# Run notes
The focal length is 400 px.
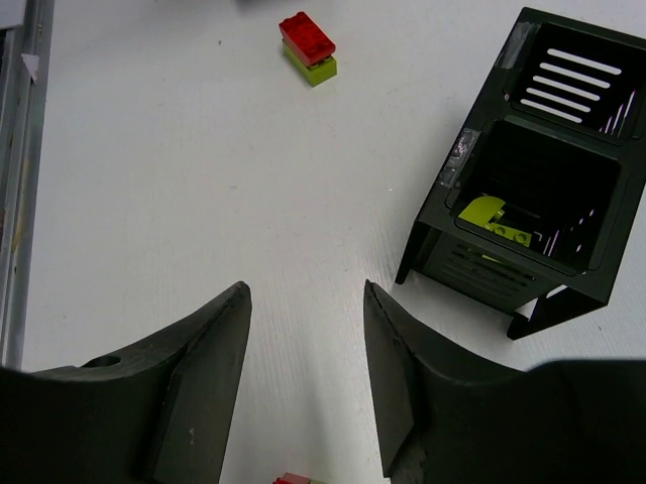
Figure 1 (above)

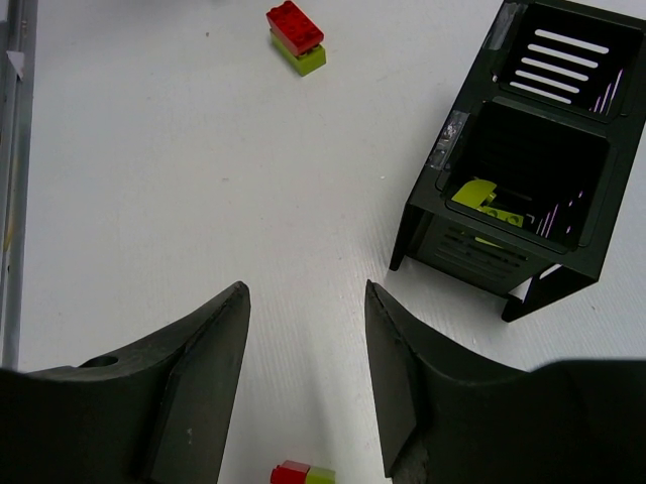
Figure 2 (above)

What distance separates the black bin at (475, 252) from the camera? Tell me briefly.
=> Approximately 26.4 cm.
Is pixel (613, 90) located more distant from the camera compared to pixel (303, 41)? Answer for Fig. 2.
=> No.
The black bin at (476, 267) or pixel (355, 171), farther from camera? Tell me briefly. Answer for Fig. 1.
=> Pixel (355, 171) is further away.
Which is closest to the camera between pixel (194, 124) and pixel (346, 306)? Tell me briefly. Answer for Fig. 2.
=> Looks like pixel (346, 306).
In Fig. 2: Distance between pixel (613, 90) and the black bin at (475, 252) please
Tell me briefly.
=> ~14.2 cm
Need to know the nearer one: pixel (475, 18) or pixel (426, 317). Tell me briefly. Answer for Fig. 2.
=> It looks like pixel (426, 317) is nearer.
